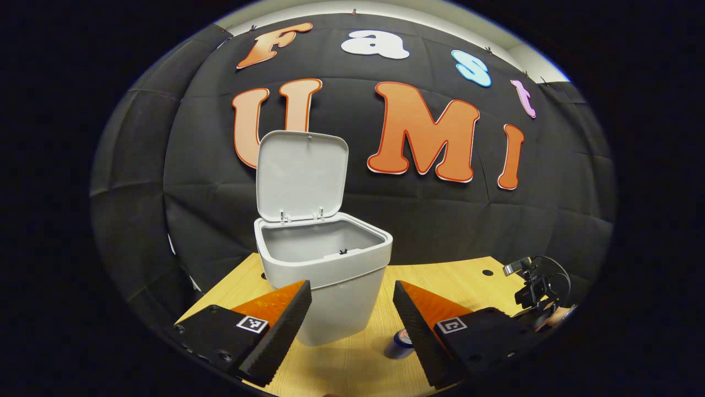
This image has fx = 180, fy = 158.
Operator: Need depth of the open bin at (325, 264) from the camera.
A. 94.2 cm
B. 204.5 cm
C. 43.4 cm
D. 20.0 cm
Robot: D
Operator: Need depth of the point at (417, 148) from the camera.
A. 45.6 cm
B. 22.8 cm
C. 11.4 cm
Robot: A
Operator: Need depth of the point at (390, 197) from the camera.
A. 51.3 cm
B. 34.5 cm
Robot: A
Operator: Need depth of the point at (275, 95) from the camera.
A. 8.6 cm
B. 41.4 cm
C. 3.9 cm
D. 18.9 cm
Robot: B
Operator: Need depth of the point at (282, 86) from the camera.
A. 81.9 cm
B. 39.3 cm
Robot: B
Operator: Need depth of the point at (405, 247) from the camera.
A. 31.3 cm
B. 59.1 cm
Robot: B
